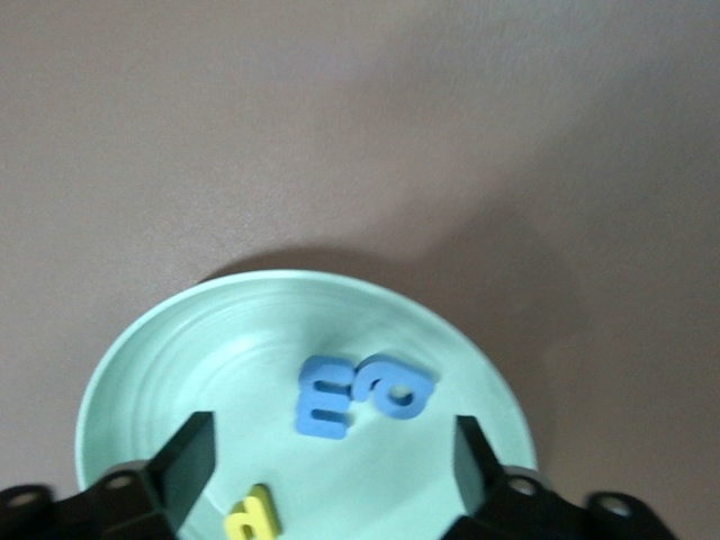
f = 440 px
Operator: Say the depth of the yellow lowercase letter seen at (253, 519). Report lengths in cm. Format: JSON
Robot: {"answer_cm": 21.3}
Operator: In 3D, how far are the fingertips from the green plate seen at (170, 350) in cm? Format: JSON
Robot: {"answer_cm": 8.7}
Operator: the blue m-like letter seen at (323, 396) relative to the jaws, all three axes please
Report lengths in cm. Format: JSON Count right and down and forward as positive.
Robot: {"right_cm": -0.8, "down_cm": -0.5, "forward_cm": 3.1}
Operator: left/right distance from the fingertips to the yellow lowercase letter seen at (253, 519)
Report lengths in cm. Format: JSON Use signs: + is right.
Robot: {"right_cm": -4.4}
